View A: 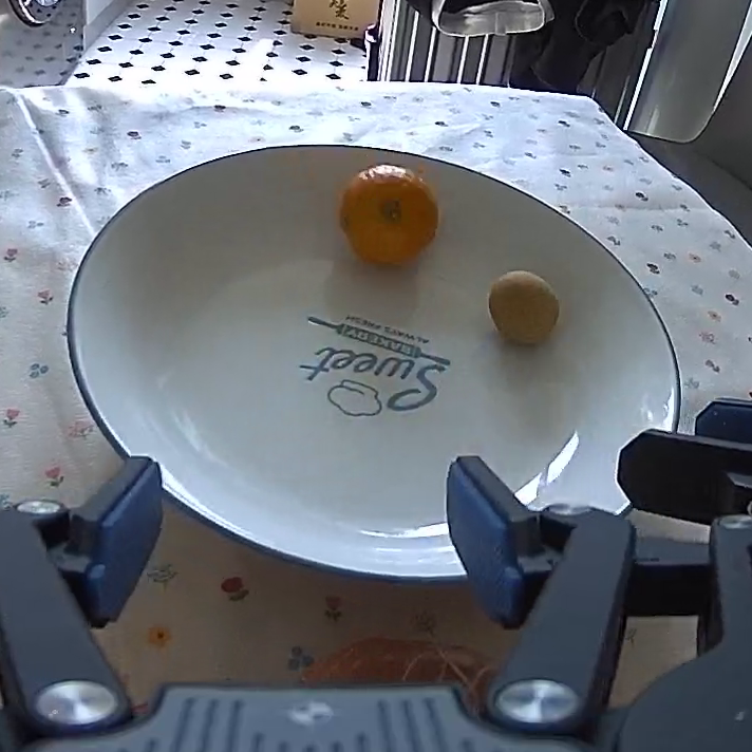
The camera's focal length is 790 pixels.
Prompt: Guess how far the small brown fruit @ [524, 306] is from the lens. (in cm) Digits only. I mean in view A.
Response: 29.2

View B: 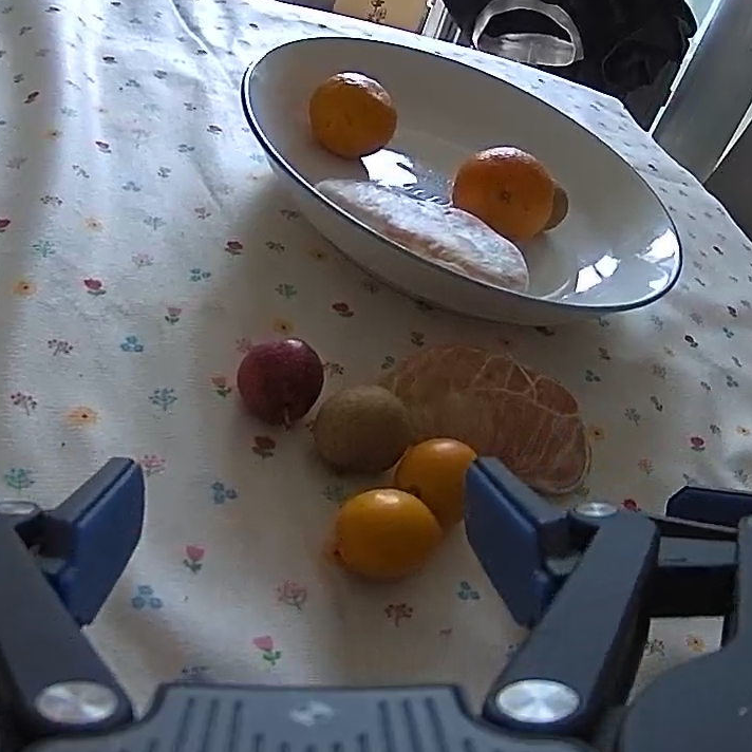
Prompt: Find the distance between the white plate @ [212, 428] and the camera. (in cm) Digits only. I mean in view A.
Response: 25.2

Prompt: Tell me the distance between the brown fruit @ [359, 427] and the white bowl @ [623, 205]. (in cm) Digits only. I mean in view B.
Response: 21.9

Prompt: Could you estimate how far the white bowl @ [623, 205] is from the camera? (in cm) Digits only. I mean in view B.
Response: 36.6

